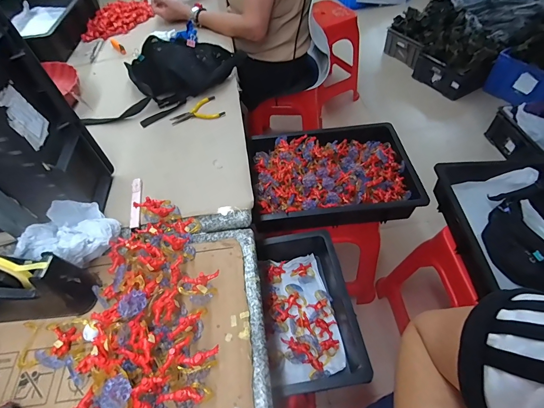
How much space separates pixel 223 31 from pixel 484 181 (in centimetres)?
92.4

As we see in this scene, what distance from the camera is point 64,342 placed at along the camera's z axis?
427mm

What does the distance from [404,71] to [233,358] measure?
8.597 ft

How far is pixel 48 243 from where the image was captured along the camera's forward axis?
485 mm

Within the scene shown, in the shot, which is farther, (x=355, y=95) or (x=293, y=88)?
(x=355, y=95)

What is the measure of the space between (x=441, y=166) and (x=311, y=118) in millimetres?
674

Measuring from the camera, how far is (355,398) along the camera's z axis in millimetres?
1037

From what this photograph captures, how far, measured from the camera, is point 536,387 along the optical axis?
0.478 feet

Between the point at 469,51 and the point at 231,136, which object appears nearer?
the point at 231,136

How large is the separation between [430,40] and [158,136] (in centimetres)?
226.3

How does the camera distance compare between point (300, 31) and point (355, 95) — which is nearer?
point (300, 31)

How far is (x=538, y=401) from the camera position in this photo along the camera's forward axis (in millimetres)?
145

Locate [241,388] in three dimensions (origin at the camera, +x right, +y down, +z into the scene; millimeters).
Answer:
(-39, 233, 387)

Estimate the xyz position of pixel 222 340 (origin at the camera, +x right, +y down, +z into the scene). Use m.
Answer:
(-0.069, 0.187, 0.422)

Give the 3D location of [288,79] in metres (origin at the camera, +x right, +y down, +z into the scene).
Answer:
(0.069, -0.513, 1.268)

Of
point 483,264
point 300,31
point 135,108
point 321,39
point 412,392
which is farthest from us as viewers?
point 321,39

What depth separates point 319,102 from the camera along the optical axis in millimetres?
2041

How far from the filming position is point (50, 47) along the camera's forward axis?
36.82 inches

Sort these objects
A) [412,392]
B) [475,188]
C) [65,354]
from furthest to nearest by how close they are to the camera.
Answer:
[475,188] > [65,354] > [412,392]

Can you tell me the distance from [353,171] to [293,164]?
0.596 ft

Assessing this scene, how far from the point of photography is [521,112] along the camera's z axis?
63.58 inches

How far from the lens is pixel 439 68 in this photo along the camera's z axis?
2069 millimetres

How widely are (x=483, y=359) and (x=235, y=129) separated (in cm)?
61.4
